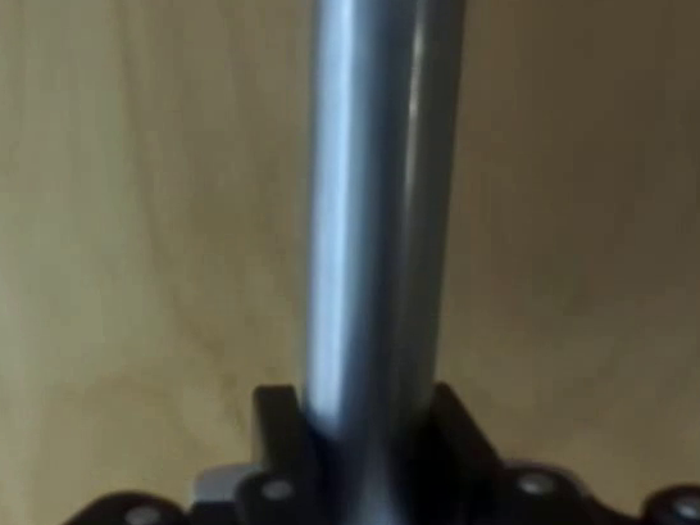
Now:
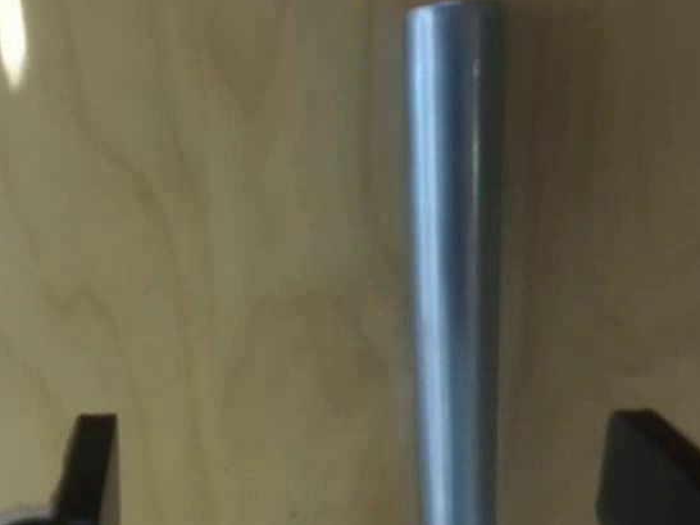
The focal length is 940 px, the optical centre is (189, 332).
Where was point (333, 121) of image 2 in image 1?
[105, 174]
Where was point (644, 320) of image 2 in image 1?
[517, 394]
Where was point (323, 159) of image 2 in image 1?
[101, 222]
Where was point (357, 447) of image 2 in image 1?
out of view
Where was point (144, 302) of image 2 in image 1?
out of view
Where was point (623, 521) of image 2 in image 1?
on the gripper
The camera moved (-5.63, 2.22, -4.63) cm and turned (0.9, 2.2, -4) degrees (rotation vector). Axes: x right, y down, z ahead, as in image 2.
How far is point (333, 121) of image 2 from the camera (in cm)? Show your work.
Same point in image 1: (105, 174)
Lens distortion: small
Corrected for the turn = (105, 174) rotated by (-0.9, -2.2, 4) degrees = (80, 182)
Parallax in x = 80 - 333 = -253 px
Pixels from centre = 80 - 189 = -109 px
Depth = (focal length * move right - pixels from centre * move ahead) / parallax = (940 * (-5.63) - (-109) * (-4.63)) / (-253) = (-5292.2 - 504.67) / (-253) = -5796.87 / (-253) = 22.9 cm
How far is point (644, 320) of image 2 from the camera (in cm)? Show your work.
Same point in image 1: (517, 394)
Lens distortion: small
Corrected for the turn = (517, 394) rotated by (-0.9, -2.2, 4) degrees = (472, 429)
Parallax in x = 472 - 644 = -172 px
Pixels from centre = 472 - 189 = 283 px
Depth = (focal length * move right - pixels from centre * move ahead) / parallax = (940 * (-5.63) - 283 * (-4.63)) / (-172) = (-5292.2 - (-1310.29)) / (-172) = -3981.91 / (-172) = 23.2 cm
